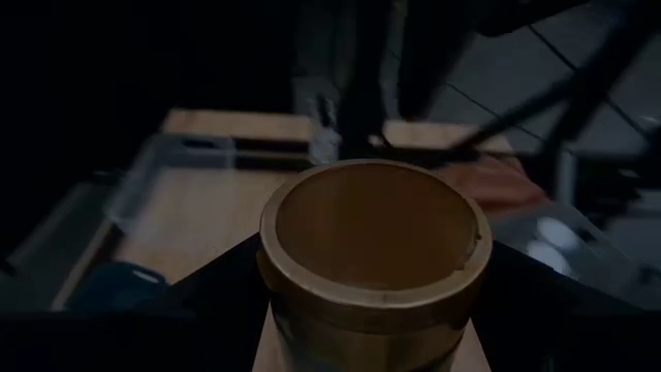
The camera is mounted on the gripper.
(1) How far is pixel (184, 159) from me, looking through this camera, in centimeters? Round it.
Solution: It's roughly 63 cm from the lens.
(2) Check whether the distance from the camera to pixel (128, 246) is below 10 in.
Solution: Nope
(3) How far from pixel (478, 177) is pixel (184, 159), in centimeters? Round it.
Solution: Around 55 cm, point to point.
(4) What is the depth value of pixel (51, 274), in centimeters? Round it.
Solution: Around 136 cm.
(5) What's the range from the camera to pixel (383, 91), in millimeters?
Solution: 540 mm, roughly.
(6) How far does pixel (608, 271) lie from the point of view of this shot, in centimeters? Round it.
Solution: Estimated at 45 cm.
